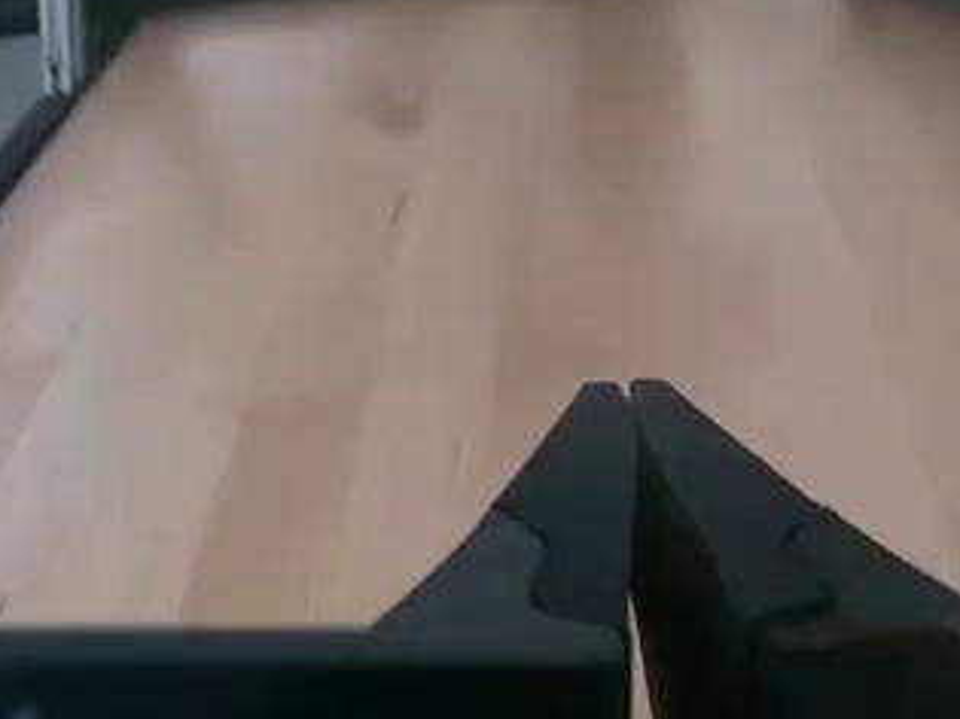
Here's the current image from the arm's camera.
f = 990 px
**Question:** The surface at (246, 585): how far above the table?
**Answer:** It's 0 centimeters up.

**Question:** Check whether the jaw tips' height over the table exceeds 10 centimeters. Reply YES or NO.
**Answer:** YES.

